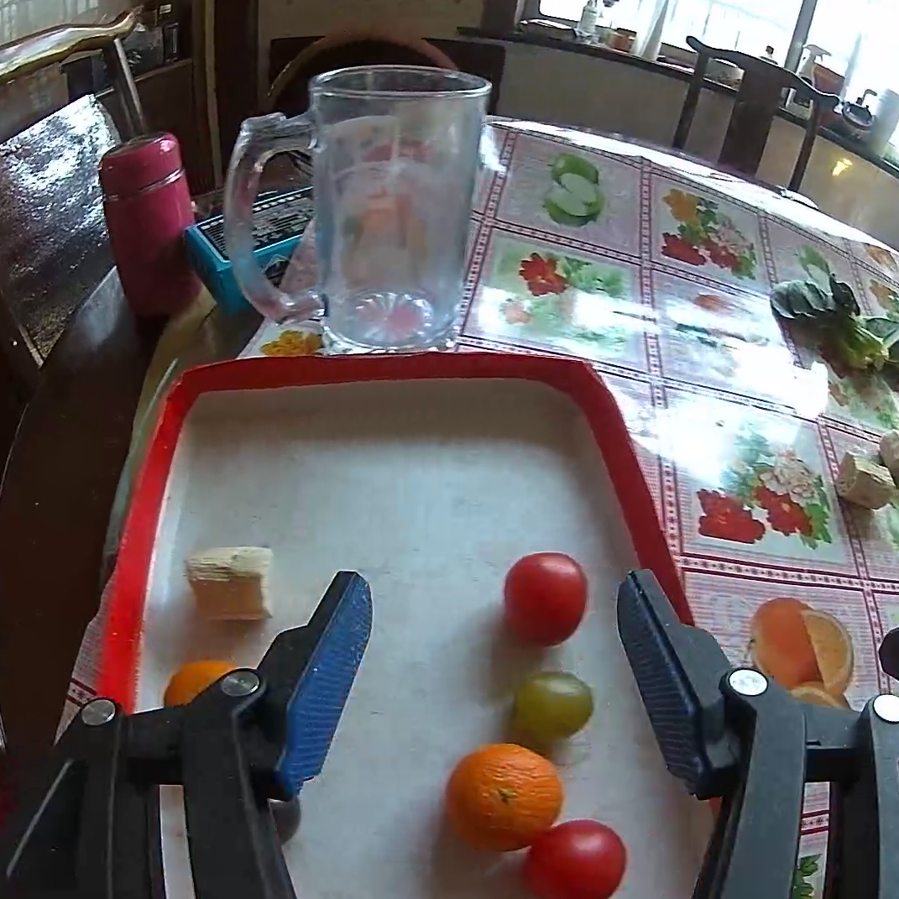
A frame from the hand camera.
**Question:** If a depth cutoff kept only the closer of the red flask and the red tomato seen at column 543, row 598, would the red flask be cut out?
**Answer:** yes

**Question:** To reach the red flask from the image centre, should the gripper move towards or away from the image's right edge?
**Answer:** away from

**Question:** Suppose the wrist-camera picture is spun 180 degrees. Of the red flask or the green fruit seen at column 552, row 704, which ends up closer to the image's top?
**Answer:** the green fruit

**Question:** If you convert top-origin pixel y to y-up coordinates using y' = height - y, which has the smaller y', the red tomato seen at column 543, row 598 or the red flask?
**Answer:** the red tomato

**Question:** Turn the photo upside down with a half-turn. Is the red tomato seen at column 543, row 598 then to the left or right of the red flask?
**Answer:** left

